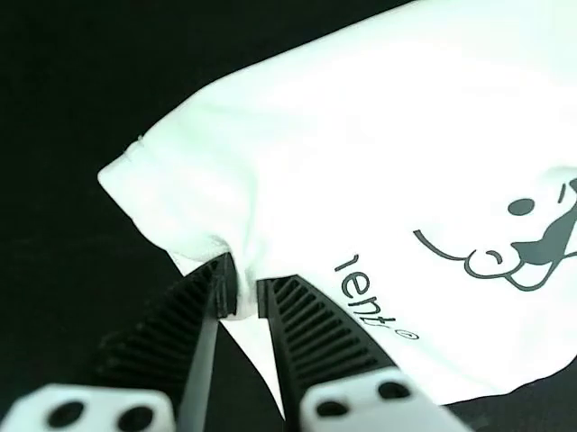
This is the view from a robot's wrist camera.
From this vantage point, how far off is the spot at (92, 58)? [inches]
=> approximately 5.5 in
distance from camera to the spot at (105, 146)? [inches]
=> approximately 6.0 in
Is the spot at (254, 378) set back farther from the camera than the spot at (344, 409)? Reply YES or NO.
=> YES
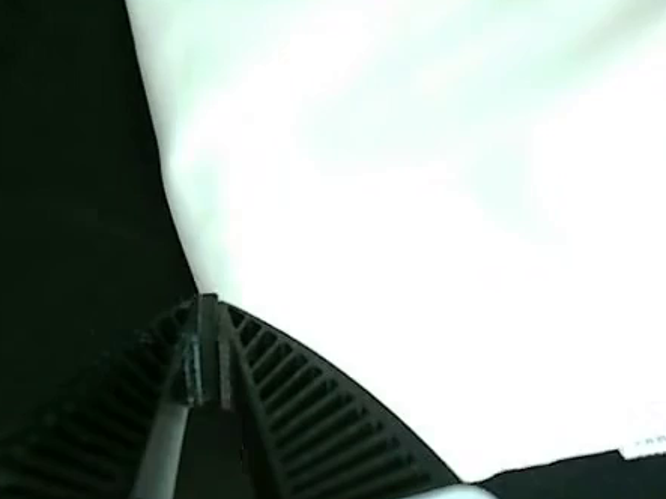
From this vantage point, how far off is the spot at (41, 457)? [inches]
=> approximately 3.4 in
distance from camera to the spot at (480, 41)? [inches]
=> approximately 7.4 in
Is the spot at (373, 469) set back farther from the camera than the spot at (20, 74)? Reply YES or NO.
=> NO
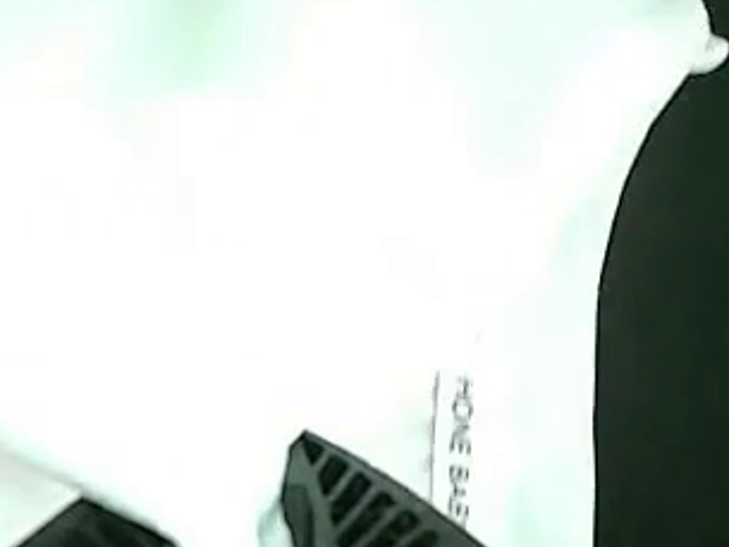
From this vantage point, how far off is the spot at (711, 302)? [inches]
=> approximately 8.1 in
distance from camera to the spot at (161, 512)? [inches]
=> approximately 4.7 in
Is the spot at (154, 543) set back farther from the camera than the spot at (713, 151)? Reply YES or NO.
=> NO
